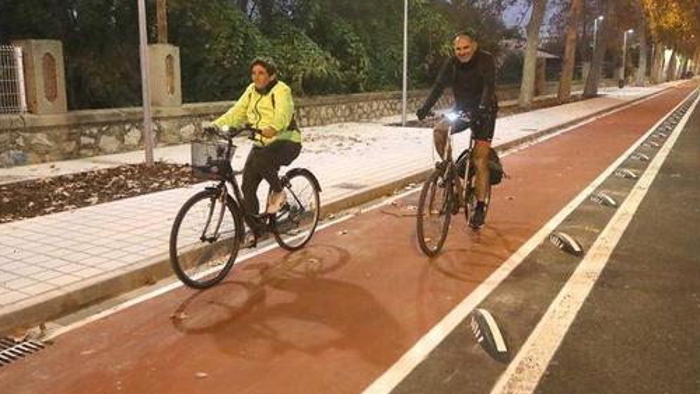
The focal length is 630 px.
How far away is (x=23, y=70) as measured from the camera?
10.8m

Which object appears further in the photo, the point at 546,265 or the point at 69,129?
the point at 69,129

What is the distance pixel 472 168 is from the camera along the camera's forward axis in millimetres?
6754

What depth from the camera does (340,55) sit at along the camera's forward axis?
69.8 feet

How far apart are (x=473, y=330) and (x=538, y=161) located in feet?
28.3

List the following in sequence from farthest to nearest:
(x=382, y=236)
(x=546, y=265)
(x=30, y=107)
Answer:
(x=30, y=107), (x=382, y=236), (x=546, y=265)

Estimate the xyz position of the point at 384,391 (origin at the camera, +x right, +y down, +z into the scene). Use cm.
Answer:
(18, 108, 361)

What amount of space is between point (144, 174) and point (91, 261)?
482cm

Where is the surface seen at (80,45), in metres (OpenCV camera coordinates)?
(-7.57, -4.24, 16.89)

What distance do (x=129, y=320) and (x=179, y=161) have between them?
717cm

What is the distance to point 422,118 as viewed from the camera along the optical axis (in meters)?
6.98

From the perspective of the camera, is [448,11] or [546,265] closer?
[546,265]

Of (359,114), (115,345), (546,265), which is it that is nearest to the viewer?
(115,345)

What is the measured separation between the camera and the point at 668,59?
80.2 meters

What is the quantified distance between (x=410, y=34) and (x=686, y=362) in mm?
20547

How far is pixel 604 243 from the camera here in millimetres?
6593

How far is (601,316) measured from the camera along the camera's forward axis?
185 inches

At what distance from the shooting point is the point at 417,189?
9702mm

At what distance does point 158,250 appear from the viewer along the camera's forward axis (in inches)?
236

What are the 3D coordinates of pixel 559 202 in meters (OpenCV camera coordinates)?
(2.75, 0.06, 8.59)

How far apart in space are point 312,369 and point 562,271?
2.77 metres

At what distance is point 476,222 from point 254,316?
3084 millimetres

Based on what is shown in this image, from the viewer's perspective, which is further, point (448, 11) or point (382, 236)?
point (448, 11)
